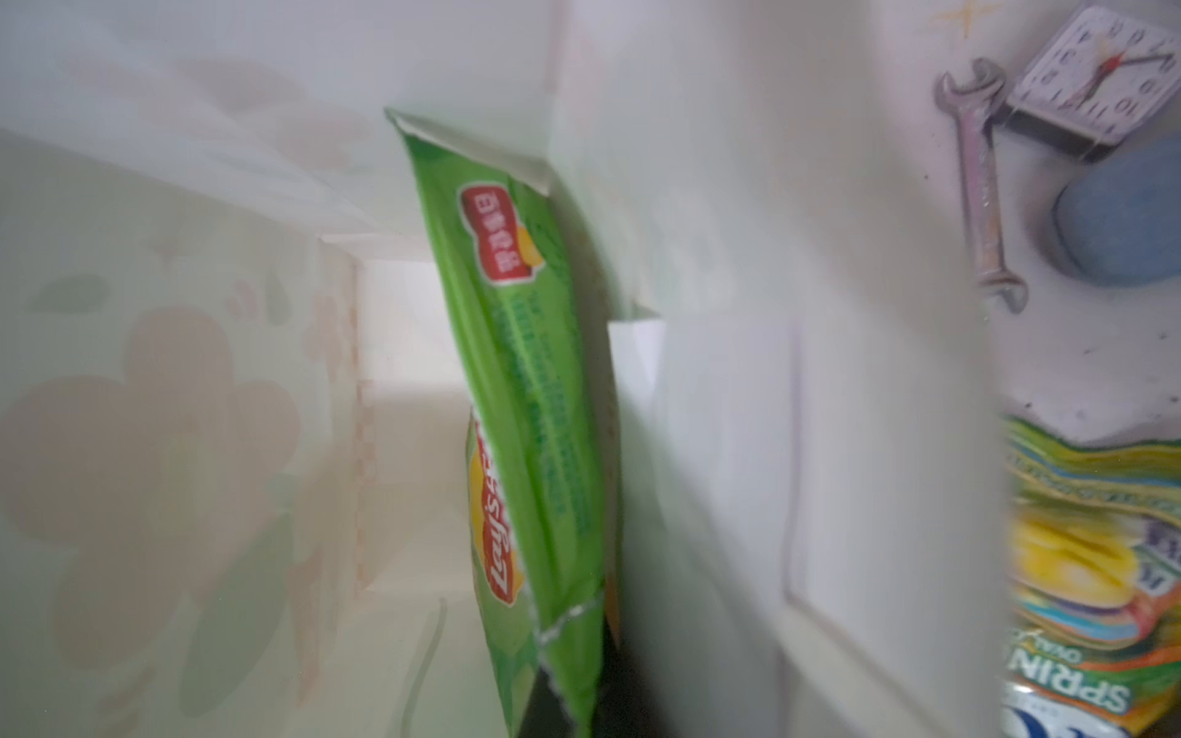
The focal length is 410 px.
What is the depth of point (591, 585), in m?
0.075
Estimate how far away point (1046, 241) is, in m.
0.223
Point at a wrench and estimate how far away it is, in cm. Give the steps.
Location: (969, 103)
Edge pixels: (969, 83), (992, 294)
Size in pixels = √((992 − 969)² + (294 − 83)²) = 212 px
True size ≈ 12.4 cm
Depth = focal length × true size ÷ size in pixels = 410 × 12.4 ÷ 212 = 24.0 cm
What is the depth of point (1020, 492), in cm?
18.6
